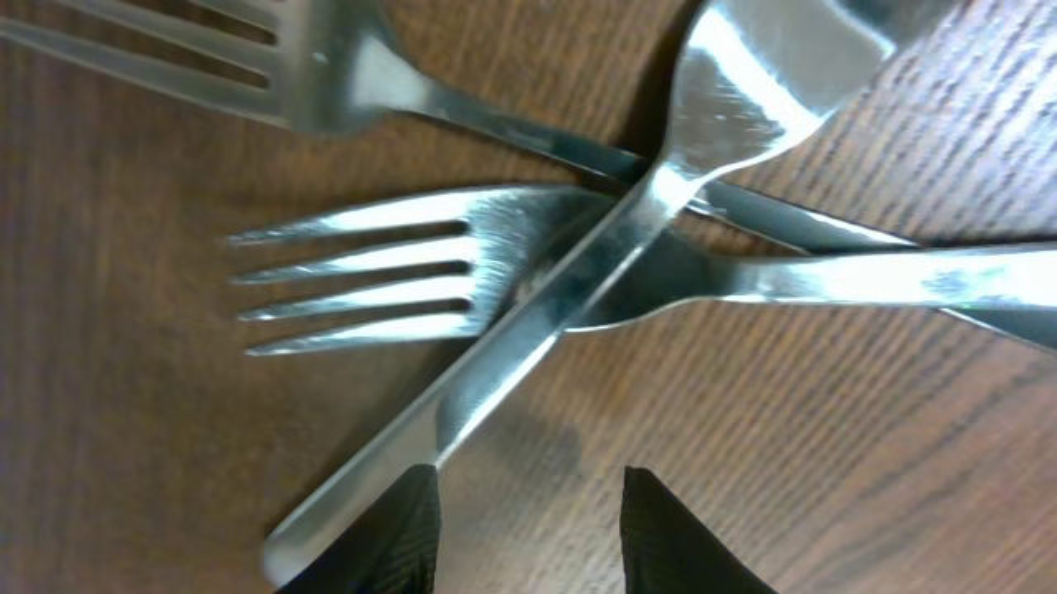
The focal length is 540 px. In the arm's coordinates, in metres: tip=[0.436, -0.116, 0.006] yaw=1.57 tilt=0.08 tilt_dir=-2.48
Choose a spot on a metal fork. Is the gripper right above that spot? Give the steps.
Metal fork: at (526, 221)
Going straight down, the gripper lands at: (526, 444)
Offset right in the picture ≈ 0.000 m
Offset up in the picture ≈ 0.045 m
Picture right, in the arm's axes = (cos(yaw), sin(yaw)) = (cos(1.57), sin(1.57)) = (0.001, 1.000)
Picture up, in the arm's axes = (-sin(yaw), cos(yaw)) = (-1.000, 0.001)
Move = offset right · picture right + offset up · picture up = 0.000 · (0.001, 1.000) + 0.045 · (-1.000, 0.001) = (-0.045, 0.000) m
Goal = tip + move = (0.436, -0.116) + (-0.045, 0.000) = (0.391, -0.116) m
Length of the move = √((-0.045)² + 0.000²) = 0.045 m
Lined up (within 0.02 m)? 0.045 ≥ 0.02, so no
